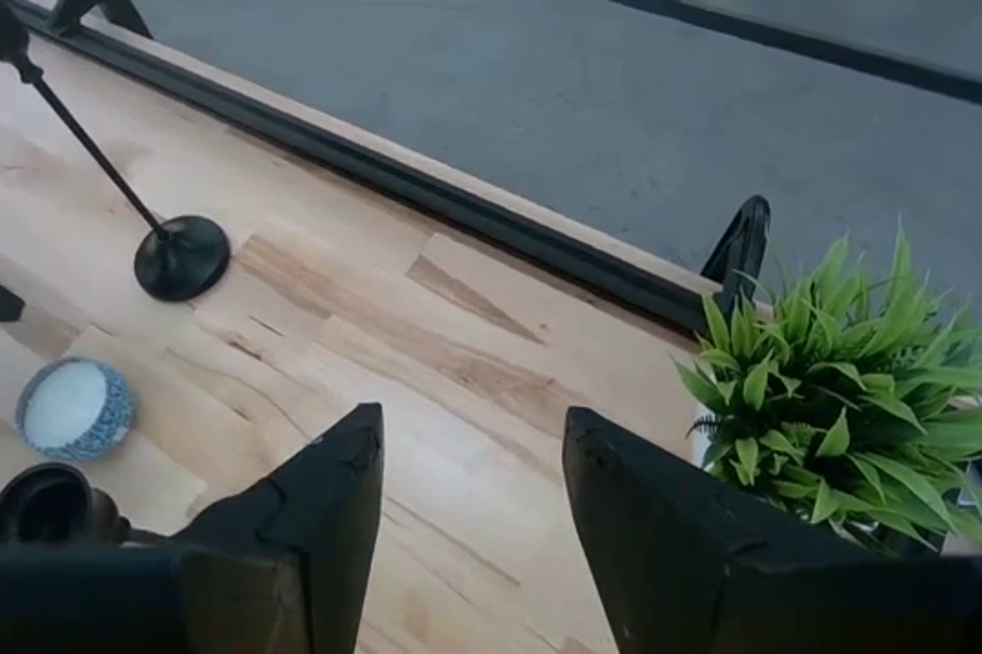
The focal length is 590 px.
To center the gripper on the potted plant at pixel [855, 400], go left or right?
right
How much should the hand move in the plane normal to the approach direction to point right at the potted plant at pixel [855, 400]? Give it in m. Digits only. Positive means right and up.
(0.142, -0.040)
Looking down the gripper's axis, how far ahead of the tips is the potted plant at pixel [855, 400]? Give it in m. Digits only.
0.087
